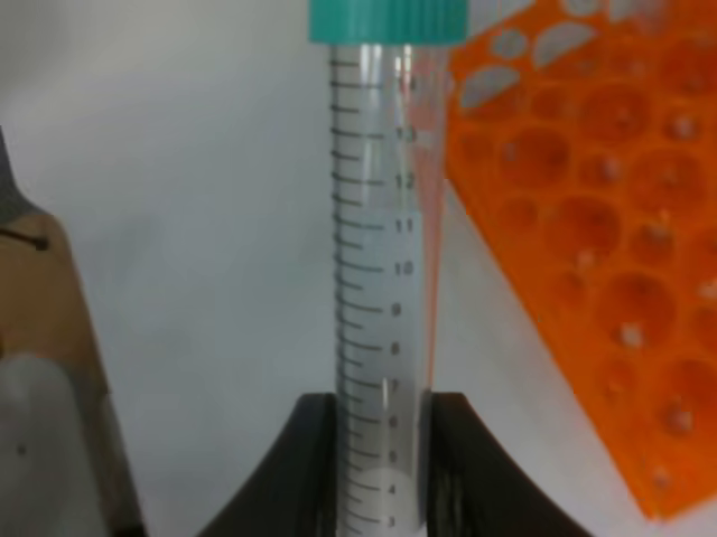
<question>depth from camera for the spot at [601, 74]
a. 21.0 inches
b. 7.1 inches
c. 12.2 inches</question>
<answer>c</answer>
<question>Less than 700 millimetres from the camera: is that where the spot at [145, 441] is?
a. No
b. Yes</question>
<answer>b</answer>
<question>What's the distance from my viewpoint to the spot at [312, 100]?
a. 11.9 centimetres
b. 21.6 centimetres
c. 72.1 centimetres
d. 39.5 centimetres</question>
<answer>d</answer>
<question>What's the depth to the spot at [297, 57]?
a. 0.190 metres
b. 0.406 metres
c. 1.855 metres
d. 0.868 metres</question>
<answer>b</answer>
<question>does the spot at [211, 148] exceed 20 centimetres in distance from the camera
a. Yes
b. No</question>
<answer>a</answer>
